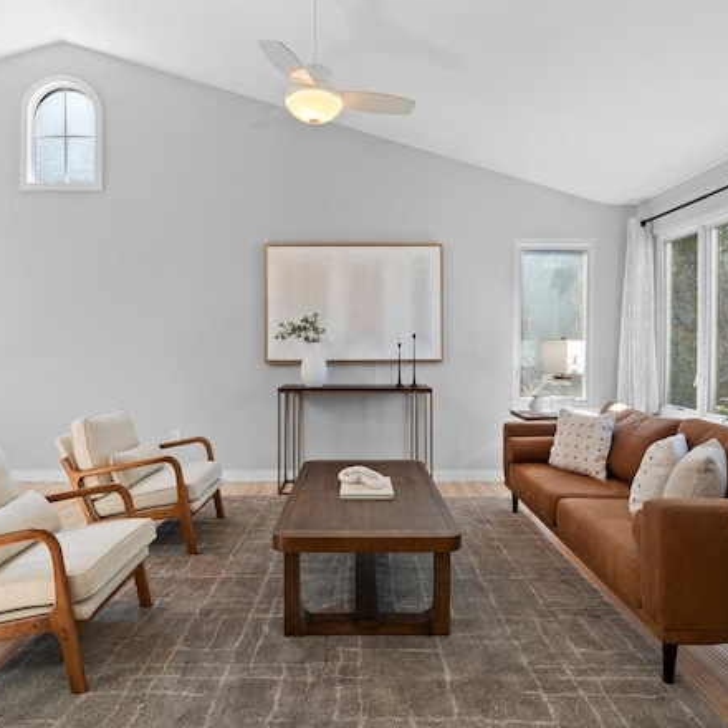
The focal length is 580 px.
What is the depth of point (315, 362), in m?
4.793
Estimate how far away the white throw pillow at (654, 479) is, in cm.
267.6
